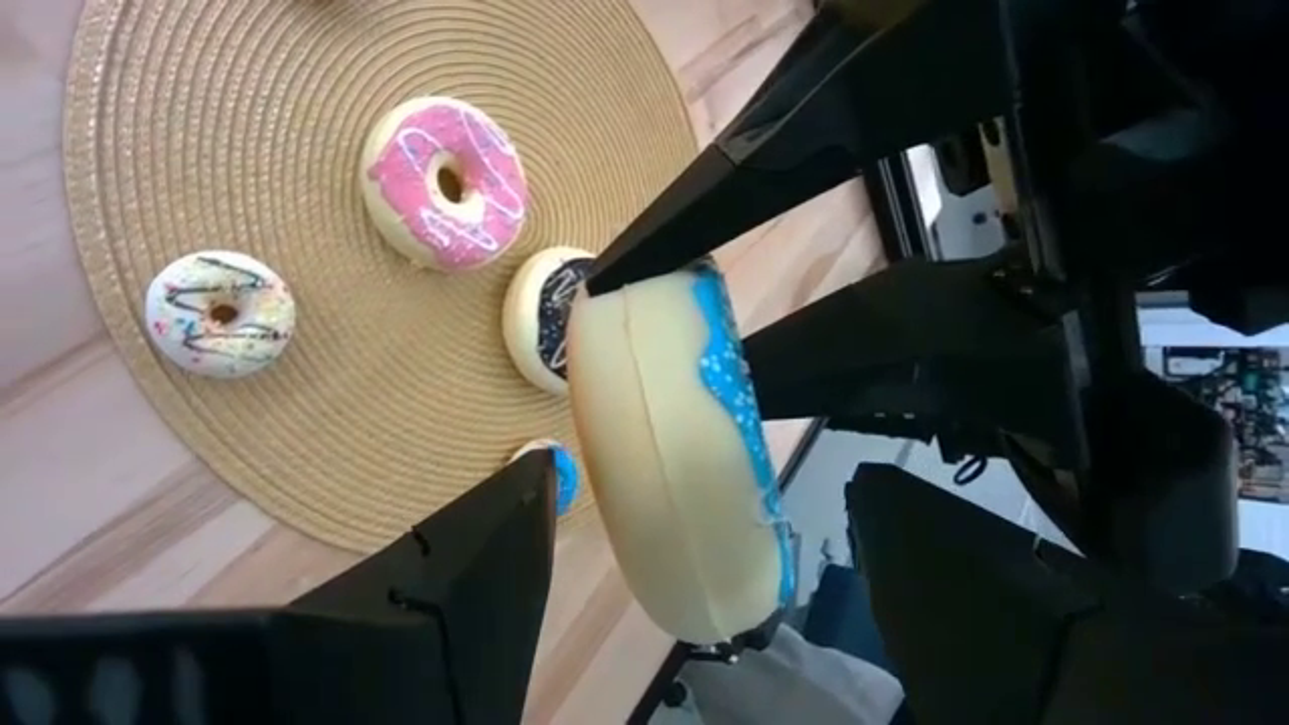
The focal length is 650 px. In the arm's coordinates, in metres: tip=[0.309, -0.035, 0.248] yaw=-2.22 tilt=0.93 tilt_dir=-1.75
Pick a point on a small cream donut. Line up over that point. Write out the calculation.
Small cream donut: at (216, 305)
Spot straight below the gripper: (710, 482)
Offset right in the image ≈ -0.009 m
Offset up in the image ≈ 0.047 m
Image right, in the arm's axes = (cos(yaw), sin(yaw)) = (cos(-2.22), sin(-2.22)) = (-0.605, -0.797)
Image up, in the arm's axes = (-sin(yaw), cos(yaw)) = (0.797, -0.605)
Move = offset right * image right + offset up * image up = -0.009 * (-0.605, -0.797) + 0.047 * (0.797, -0.605) = (0.043, -0.021) m
Goal = tip + move = (0.309, -0.035) + (0.043, -0.021) = (0.352, -0.056) m
Length of the move = sqrt(0.043^2 + (-0.021)^2) = 0.048 m
Lined up before moving (within 0.02 m)? 0.048 >= 0.02, so no
